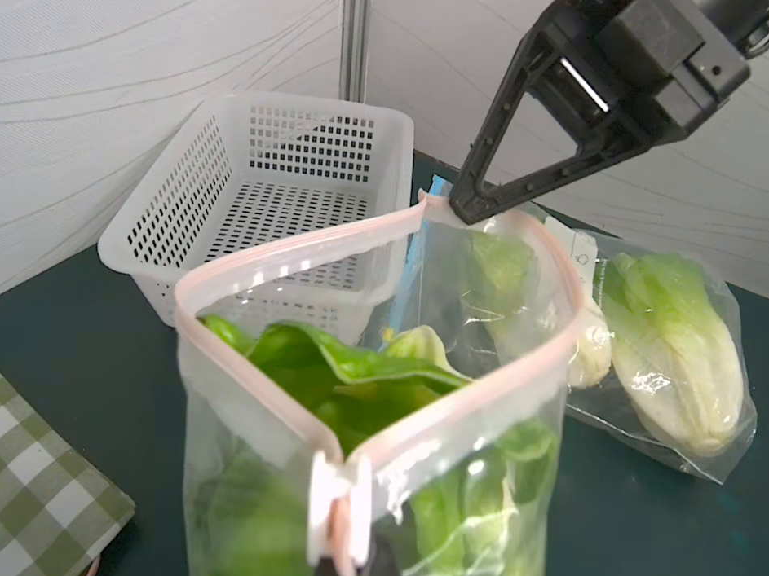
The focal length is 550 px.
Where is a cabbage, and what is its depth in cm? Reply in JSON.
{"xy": [676, 357], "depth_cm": 45.0}
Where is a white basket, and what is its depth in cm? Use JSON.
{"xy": [274, 166], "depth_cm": 76.0}
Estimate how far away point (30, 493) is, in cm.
39.5
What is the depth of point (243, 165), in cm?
75.2
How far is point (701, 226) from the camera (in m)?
0.713
